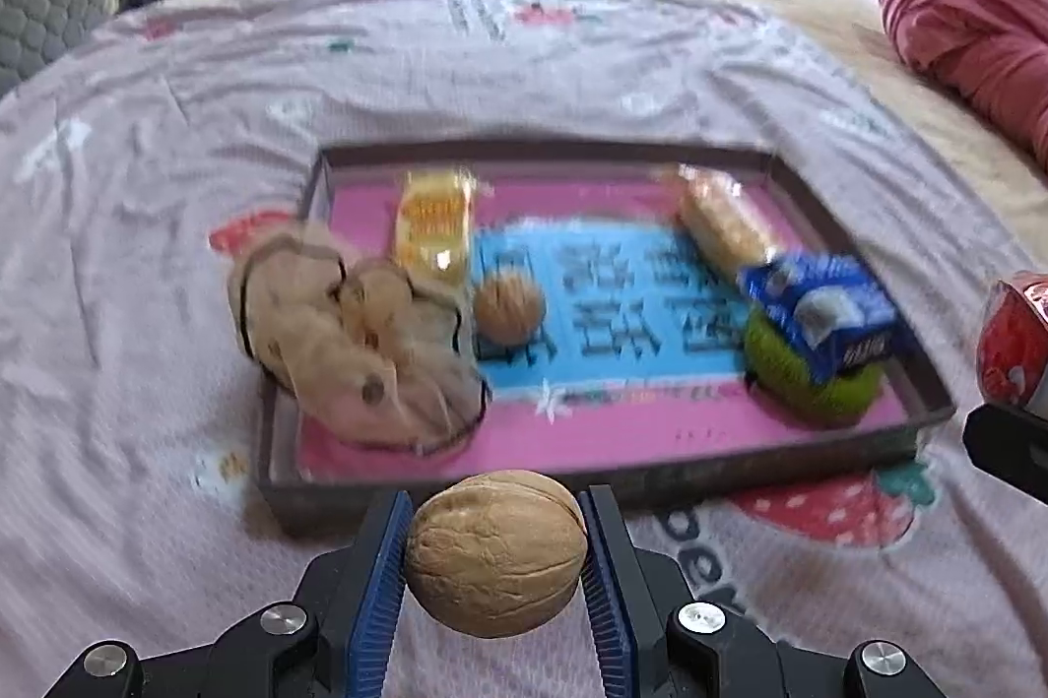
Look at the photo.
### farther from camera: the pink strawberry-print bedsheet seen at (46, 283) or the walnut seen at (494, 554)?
The pink strawberry-print bedsheet

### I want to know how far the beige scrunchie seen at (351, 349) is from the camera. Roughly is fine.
8 inches

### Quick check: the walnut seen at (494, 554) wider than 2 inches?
No

